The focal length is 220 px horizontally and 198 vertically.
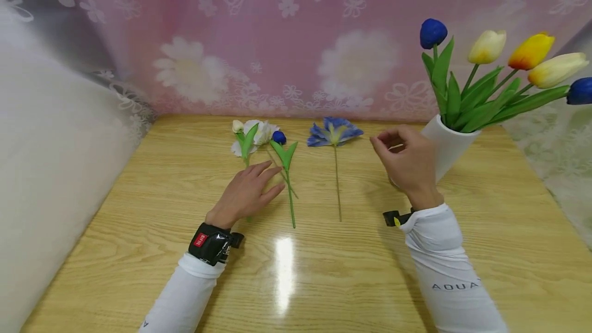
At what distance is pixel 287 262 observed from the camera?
0.414 metres

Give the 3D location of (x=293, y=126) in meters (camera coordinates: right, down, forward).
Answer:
(0.006, -0.128, 0.638)

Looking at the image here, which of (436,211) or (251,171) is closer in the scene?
(436,211)

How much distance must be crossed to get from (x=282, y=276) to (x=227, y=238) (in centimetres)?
14.0

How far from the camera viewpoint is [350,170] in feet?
1.781

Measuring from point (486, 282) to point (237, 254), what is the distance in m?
0.458

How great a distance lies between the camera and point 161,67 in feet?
1.725

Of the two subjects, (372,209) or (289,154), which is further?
(289,154)

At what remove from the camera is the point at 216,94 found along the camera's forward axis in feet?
1.927

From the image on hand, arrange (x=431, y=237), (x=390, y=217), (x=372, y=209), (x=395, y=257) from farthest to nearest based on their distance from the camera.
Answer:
(x=372, y=209) → (x=395, y=257) → (x=390, y=217) → (x=431, y=237)

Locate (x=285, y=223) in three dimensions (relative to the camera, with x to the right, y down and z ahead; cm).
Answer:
(-1.3, 13.2, 46.3)

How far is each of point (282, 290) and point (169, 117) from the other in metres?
0.602

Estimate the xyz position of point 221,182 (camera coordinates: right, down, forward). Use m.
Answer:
(-0.167, 0.041, 0.528)

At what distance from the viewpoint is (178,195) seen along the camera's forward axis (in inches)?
20.15

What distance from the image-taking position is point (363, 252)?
422 mm

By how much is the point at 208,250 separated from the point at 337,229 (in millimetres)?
248

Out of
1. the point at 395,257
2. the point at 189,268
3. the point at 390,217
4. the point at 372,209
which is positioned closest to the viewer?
the point at 189,268

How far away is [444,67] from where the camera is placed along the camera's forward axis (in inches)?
12.80

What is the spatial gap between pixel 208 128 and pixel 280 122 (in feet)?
0.690

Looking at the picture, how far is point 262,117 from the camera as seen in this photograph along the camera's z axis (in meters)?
0.656

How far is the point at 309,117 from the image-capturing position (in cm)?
64.7

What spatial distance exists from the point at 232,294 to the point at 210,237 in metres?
0.136

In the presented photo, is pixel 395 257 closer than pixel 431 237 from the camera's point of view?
No
